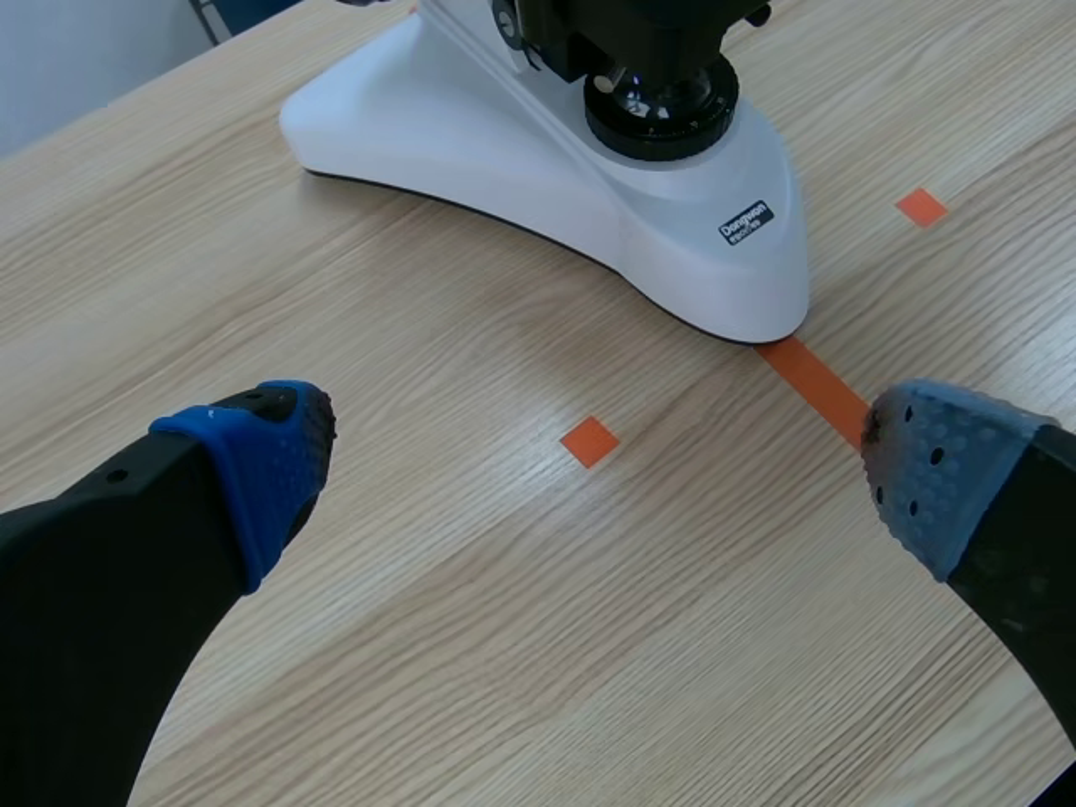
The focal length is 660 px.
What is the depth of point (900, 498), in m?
0.10
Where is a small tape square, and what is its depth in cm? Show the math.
Position in the image: (587, 441)
Edges: (574, 456), (605, 425)
Span in the image = √((605 - 574)² + (456 - 425)²) = 44 px
Real span ≈ 2.0 cm
Depth = focal length · real span / span in the image = 660 · 2.0 / 44 = 30.0 cm
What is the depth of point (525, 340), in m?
0.33
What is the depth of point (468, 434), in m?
0.31
